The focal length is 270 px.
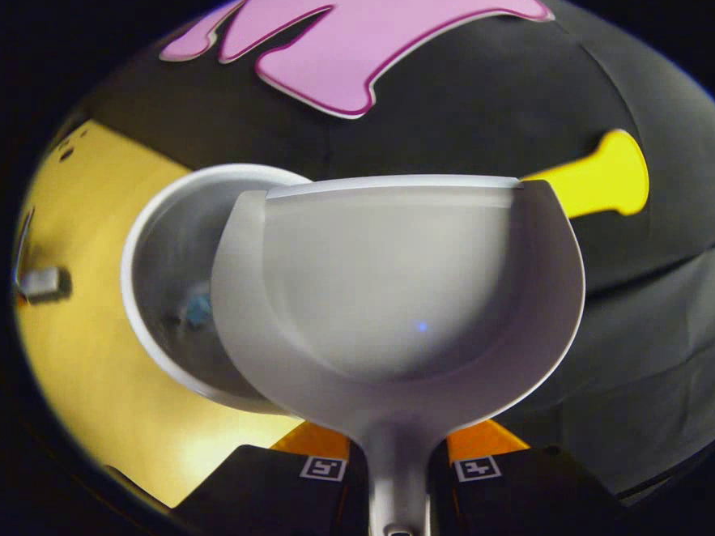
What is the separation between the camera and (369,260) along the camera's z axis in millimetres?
149

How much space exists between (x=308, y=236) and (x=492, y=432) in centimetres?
15.4

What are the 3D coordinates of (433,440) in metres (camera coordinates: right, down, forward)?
(0.028, 0.079, 0.079)

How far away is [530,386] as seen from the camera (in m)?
0.085

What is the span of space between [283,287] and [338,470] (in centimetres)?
12.1

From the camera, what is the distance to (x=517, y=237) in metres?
0.136

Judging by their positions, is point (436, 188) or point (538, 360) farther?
point (436, 188)

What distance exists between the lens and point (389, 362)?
0.449ft

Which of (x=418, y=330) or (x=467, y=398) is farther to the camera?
(x=418, y=330)

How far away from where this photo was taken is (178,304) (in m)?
0.246

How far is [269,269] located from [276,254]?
0.012 m

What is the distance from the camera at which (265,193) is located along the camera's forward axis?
0.546ft

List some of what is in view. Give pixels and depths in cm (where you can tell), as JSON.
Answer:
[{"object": "grey dustpan", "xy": [394, 290], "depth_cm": 14.5}, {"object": "white garbage bin", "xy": [168, 306]}]

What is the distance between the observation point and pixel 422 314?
0.140 m

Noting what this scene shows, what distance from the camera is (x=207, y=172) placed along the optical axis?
162 millimetres

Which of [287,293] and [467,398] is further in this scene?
[287,293]

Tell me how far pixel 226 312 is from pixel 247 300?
0.019 meters

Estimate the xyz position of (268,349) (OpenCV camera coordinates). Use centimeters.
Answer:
(-5.1, 5.0, 13.1)
